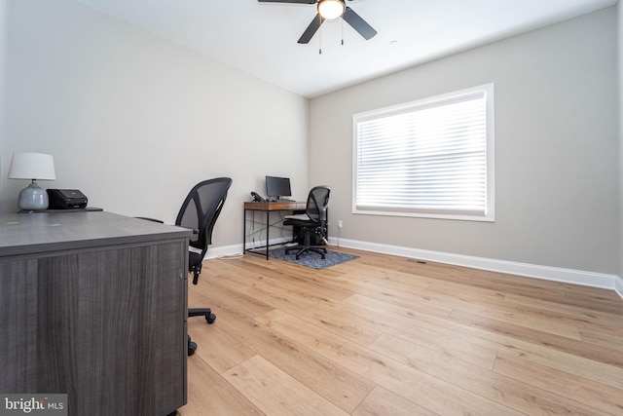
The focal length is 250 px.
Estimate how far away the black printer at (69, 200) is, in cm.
195.5
